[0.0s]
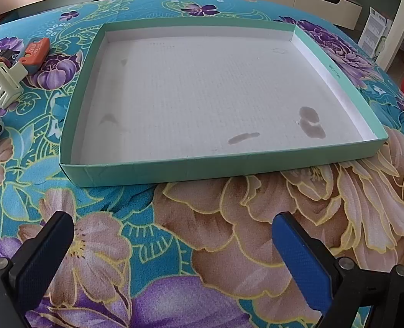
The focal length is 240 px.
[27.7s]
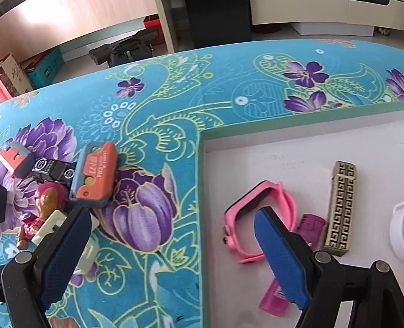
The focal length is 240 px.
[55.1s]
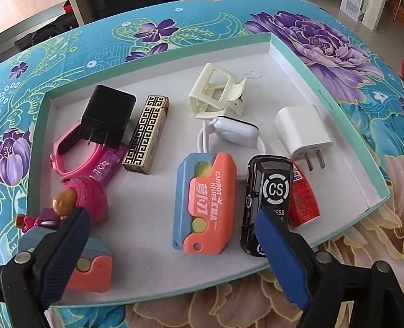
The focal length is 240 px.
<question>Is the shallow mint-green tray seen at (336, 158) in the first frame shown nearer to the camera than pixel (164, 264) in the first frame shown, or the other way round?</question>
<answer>Pixel (164, 264) in the first frame shown</answer>
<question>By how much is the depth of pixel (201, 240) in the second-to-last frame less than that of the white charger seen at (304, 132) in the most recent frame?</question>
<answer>0.028 m</answer>
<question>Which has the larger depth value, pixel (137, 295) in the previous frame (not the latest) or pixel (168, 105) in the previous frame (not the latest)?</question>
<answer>Pixel (168, 105) in the previous frame (not the latest)</answer>
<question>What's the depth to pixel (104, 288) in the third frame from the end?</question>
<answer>Approx. 0.122 m</answer>
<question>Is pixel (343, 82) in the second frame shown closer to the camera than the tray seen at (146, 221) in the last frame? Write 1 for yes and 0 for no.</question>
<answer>0</answer>
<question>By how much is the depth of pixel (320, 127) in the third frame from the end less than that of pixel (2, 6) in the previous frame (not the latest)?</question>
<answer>0.718 m</answer>
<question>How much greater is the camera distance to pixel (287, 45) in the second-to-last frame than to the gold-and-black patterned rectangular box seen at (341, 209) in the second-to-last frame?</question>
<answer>Approx. 0.162 m</answer>
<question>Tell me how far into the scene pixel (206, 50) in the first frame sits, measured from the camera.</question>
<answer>Approx. 0.274 m</answer>
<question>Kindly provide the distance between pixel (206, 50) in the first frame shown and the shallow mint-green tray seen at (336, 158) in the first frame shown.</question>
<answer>Approx. 0.201 m</answer>
